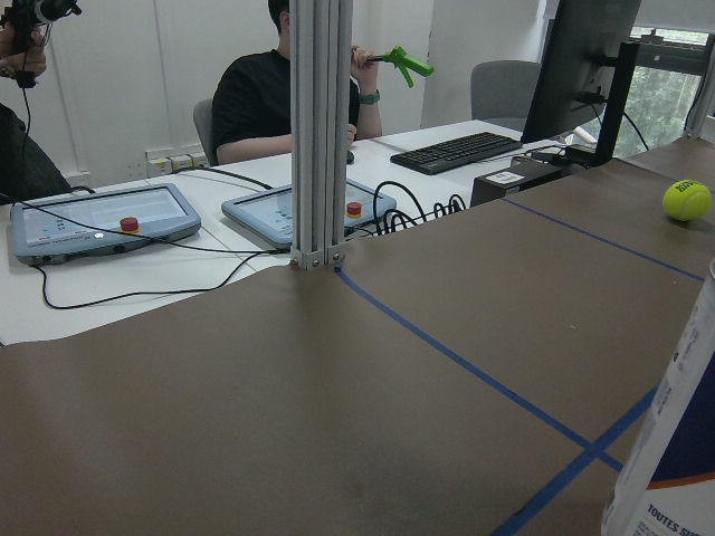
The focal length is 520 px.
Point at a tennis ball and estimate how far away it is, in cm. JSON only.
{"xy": [686, 200], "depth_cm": 83.1}
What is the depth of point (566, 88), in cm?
113.8
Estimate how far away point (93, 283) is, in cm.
79.1
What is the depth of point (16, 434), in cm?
41.0
